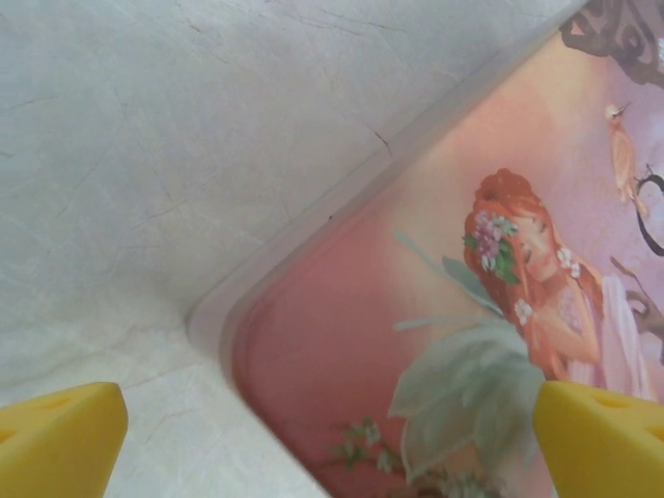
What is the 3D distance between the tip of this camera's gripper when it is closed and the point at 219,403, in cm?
6.8

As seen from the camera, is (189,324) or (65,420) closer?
(65,420)

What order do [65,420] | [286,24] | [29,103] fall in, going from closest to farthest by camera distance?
[65,420] < [29,103] < [286,24]

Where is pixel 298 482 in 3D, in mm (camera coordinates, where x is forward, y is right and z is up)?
(155, -11, -89)

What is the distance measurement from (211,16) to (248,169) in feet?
0.20

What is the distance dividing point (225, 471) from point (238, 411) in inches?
0.82

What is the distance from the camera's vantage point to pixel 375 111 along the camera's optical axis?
0.19m

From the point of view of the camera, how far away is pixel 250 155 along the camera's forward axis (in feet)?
0.53

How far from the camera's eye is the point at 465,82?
21.7 centimetres

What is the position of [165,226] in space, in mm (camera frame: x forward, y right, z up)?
(144, -57, 8)

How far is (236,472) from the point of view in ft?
0.48

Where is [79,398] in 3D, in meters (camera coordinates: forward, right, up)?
(0.080, -0.049, -0.029)

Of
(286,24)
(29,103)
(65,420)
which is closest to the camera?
(65,420)

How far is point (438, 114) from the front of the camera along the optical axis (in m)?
0.20

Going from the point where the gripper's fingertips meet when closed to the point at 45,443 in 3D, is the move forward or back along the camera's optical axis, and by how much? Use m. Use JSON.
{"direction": "back", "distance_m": 0.024}

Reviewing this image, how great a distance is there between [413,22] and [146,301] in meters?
0.18

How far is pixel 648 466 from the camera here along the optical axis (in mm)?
63

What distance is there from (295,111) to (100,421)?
132 mm

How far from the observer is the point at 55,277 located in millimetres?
128

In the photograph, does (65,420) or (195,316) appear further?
(195,316)

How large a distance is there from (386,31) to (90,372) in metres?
0.19

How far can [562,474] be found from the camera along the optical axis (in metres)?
0.08

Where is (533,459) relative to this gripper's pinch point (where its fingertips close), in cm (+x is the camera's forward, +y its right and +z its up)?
(0.4, 4.9, -1.5)

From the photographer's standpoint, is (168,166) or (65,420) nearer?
(65,420)

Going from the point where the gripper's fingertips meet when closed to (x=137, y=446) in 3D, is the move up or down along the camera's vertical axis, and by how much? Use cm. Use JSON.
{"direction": "down", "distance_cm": 2.9}

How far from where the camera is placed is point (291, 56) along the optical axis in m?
0.17

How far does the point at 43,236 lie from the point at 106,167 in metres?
0.03
